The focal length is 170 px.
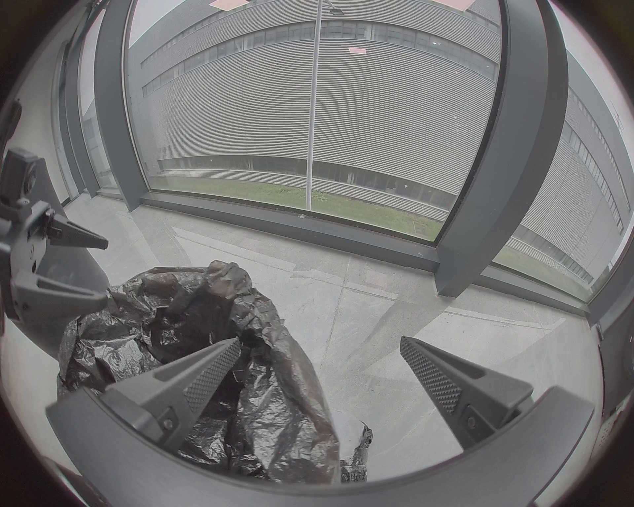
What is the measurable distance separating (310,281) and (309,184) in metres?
0.28

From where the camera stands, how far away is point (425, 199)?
15.51 inches

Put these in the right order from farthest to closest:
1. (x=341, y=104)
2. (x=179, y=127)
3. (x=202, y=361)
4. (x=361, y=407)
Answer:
(x=179, y=127) → (x=341, y=104) → (x=361, y=407) → (x=202, y=361)

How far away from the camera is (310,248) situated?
48.6 centimetres

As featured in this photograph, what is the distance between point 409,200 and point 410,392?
440 millimetres

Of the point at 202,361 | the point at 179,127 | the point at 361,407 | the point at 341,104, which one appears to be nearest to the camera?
the point at 202,361

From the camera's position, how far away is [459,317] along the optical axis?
1.111ft

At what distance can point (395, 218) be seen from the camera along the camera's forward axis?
45.6 centimetres

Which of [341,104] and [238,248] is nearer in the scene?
[341,104]

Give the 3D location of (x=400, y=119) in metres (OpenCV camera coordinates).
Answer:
(0.188, -0.303, 0.298)

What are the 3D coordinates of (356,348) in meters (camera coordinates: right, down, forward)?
(0.077, 0.180, 0.301)

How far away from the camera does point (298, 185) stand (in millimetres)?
487

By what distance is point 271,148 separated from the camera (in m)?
0.43

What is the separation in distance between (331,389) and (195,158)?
0.81 m

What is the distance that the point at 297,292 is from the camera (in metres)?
0.38

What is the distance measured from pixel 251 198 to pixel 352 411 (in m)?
0.64

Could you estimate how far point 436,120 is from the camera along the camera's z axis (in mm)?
269

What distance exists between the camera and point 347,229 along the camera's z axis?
49.2 centimetres

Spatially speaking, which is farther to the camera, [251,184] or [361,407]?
[251,184]

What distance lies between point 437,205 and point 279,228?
1.484 ft

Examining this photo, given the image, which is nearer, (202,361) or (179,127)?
(202,361)

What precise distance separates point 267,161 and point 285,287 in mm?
366

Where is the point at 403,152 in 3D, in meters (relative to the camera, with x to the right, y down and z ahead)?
(0.206, -0.243, 0.343)
